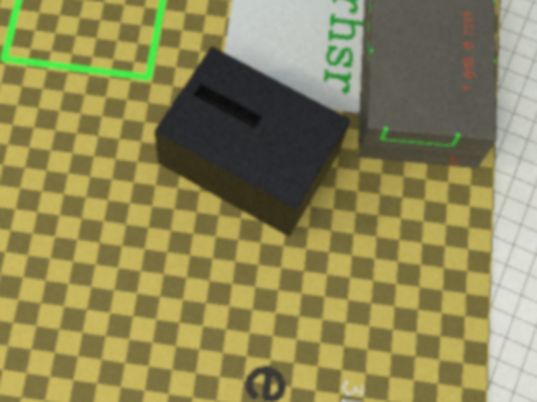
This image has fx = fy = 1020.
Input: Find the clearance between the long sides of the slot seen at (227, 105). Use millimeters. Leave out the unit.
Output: 7
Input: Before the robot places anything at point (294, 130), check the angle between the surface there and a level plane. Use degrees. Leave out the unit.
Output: 0
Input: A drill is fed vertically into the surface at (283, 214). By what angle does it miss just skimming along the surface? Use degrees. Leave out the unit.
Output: 0
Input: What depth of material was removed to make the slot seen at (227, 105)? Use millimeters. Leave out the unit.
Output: 11
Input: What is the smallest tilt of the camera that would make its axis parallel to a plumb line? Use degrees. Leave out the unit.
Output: 20
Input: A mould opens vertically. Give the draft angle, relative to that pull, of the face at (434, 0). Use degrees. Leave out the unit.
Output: 90
